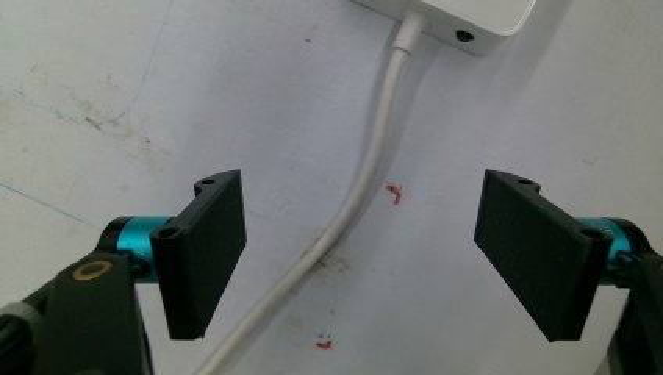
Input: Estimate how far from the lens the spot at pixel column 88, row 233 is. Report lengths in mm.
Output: That's 199 millimetres.
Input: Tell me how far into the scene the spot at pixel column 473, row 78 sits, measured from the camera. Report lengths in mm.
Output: 175 millimetres from the camera.
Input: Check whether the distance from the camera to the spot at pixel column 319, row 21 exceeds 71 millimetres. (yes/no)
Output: Yes.
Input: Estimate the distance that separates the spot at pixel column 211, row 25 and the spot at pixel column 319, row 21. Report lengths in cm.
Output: Close to 5.8 centimetres.
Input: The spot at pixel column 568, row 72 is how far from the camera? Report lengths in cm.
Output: Roughly 17.2 centimetres from the viewpoint.
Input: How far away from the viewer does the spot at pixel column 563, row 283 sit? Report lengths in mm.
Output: I'd say 73 millimetres.
